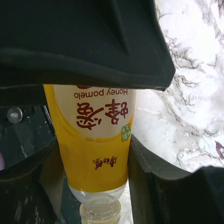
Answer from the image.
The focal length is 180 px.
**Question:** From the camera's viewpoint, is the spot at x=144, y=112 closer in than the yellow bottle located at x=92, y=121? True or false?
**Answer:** false

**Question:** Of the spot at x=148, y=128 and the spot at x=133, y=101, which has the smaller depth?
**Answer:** the spot at x=133, y=101

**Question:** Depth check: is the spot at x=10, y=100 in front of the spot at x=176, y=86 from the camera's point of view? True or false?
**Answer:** true

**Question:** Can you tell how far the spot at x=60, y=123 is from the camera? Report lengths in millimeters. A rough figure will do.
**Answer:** 105 millimeters

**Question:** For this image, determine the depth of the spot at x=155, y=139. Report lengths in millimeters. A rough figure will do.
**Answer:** 289 millimeters

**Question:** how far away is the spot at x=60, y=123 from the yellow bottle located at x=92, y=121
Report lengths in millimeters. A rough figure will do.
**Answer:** 20 millimeters

